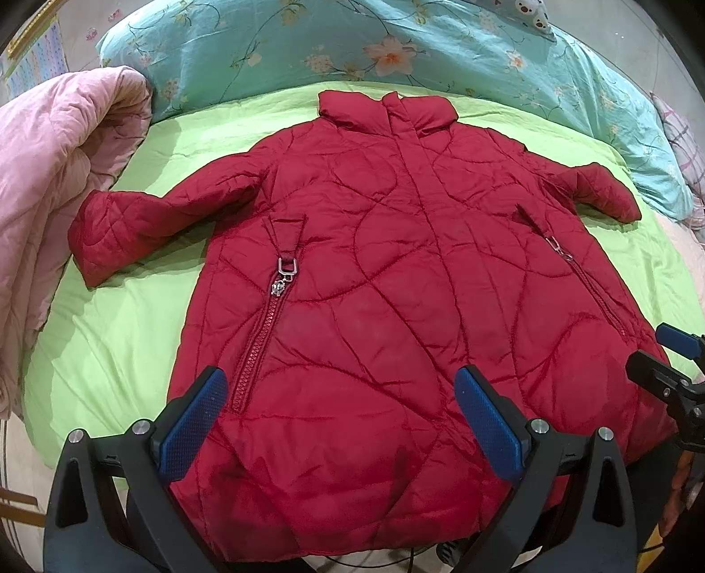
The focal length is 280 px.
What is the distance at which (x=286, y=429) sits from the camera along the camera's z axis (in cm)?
16.7

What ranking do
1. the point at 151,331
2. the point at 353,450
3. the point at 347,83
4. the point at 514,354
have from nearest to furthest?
1. the point at 353,450
2. the point at 514,354
3. the point at 151,331
4. the point at 347,83

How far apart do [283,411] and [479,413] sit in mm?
139

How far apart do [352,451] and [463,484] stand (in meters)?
0.091

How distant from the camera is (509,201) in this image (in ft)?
0.997

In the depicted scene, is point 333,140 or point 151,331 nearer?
point 151,331

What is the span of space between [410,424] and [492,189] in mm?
311

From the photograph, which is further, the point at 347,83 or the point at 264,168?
the point at 347,83

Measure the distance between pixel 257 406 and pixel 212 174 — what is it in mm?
270

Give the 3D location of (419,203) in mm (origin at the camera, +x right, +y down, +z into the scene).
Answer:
(81, -100, 315)

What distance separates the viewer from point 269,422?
0.170 metres

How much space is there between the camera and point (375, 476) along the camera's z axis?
15.3 cm

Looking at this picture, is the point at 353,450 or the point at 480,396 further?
the point at 353,450

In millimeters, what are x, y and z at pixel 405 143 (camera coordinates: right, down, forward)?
(89, -234, 403)

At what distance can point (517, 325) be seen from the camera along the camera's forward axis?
0.705 ft

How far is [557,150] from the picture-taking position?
455 mm

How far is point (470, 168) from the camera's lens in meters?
0.362

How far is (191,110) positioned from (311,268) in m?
0.568

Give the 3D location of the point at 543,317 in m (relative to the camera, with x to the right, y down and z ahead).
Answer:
(0.181, 0.028, 0.213)

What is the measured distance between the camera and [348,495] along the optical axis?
5.66 inches

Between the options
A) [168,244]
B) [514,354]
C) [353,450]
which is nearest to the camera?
[353,450]

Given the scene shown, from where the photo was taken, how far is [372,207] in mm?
298

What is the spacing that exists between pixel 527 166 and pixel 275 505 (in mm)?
519
